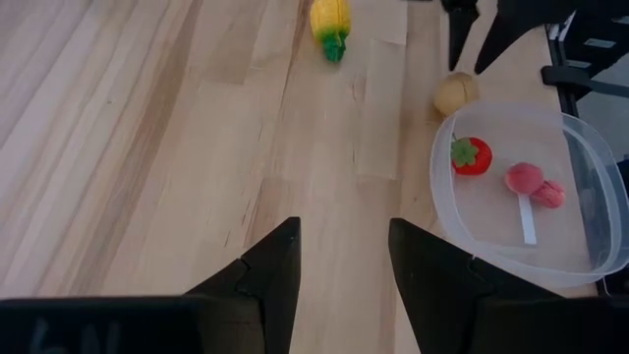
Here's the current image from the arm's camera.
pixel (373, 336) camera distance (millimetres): 274
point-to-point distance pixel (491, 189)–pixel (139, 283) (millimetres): 356
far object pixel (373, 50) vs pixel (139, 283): pixel (373, 50)
